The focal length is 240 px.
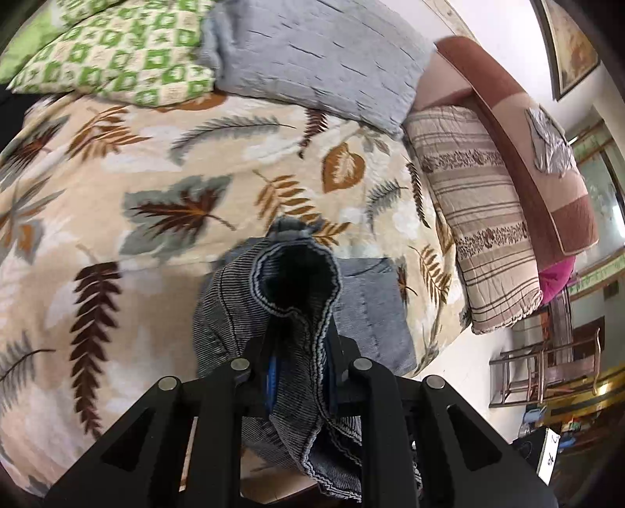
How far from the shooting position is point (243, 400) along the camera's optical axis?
0.210 ft

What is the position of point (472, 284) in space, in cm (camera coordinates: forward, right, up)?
(51.7, 45.7, -7.8)

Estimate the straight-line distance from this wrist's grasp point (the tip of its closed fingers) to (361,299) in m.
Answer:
0.209

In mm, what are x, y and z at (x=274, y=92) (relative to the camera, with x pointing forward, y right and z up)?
(405, -55, 331)

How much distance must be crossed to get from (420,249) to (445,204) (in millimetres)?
209

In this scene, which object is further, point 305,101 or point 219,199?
point 305,101

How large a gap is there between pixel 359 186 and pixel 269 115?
0.237m

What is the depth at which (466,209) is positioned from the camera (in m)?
0.554

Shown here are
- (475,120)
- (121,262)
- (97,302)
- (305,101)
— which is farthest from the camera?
(475,120)

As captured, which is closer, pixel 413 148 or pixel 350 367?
pixel 350 367

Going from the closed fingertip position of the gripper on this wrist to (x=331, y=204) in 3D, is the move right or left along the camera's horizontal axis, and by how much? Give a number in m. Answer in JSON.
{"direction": "right", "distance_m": 0.054}

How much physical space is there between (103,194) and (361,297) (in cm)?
37.7

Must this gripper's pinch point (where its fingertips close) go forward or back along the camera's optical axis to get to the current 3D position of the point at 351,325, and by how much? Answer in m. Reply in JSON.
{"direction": "forward", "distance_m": 0.171}

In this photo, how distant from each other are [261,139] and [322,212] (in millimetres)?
171

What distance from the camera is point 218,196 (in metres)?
0.309

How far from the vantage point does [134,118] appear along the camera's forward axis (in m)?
0.271

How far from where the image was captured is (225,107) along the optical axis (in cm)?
38.0

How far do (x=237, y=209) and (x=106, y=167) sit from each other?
0.682 ft

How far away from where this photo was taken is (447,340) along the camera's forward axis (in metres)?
0.464

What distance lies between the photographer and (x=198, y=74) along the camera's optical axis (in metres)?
0.298

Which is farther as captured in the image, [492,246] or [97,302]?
[492,246]

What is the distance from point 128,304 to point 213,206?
0.547 feet

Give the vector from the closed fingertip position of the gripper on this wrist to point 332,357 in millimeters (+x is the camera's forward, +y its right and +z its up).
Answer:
(-50, 11, -2)

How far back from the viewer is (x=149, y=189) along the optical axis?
10.22 inches

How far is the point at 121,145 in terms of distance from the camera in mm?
252

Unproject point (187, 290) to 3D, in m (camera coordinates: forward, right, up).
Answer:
(0.244, -0.127, -0.038)

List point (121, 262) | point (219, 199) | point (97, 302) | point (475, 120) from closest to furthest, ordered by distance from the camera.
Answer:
point (97, 302)
point (121, 262)
point (219, 199)
point (475, 120)
